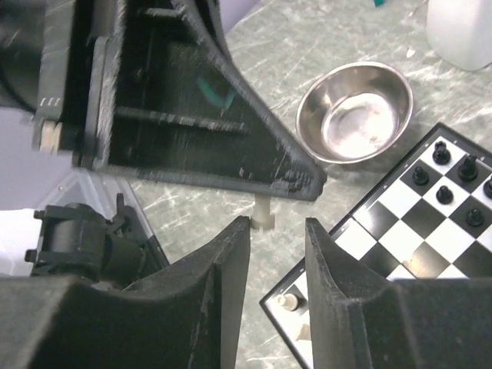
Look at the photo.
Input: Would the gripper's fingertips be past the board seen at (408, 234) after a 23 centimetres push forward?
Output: yes
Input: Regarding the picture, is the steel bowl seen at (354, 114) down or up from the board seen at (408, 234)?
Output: up
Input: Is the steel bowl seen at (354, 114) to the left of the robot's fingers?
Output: no
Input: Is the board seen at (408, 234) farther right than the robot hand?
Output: yes
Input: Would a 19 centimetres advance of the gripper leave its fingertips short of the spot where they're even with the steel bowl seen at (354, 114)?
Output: yes
